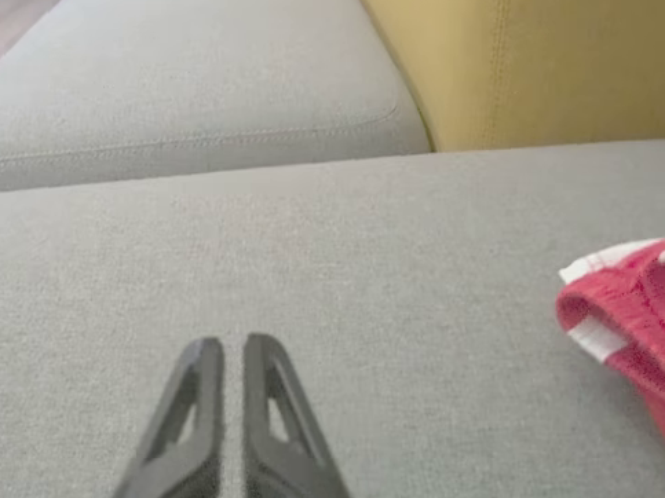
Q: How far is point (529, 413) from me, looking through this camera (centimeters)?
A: 28.2 cm.
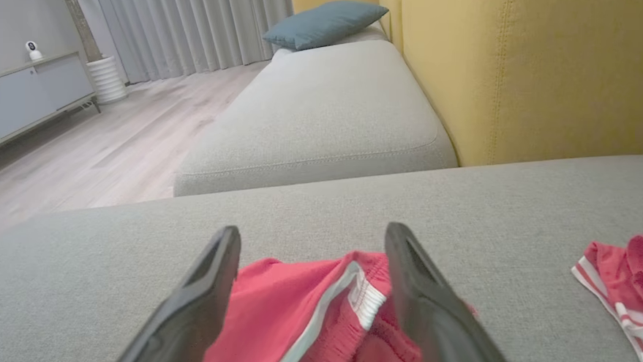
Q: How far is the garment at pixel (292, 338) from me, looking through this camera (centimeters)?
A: 18.2 cm.
